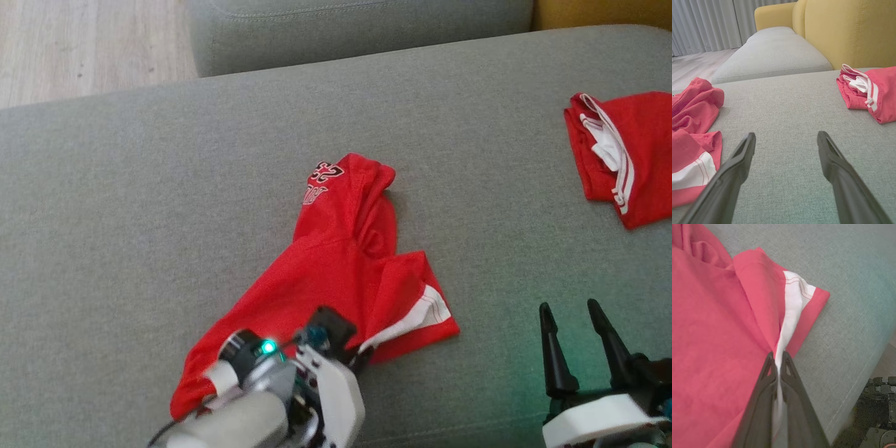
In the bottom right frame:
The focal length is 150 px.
Compare the spot at pixel <694, 259> with the spot at pixel <840, 266>: which one is closer to the camera? Answer in JSON. -> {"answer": "spot at pixel <694, 259>"}
Next, the distance between the spot at pixel <807, 289> and the spot at pixel <694, 259>. Use cm. A rough figure will do. Answer in JSON. -> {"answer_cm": 12}
How much distance separates the camera from the spot at pixel <869, 342>, in cm? A rough figure will do. Answer in JSON. -> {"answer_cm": 19}
How far is the spot at pixel <747, 326> from me, looking through this camera, in cm? A rough figure will do. Answer in JSON. -> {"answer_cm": 14}
depth from camera for the spot at pixel <807, 289>
Use cm. A rough figure will do. Answer in JSON. -> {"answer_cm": 17}
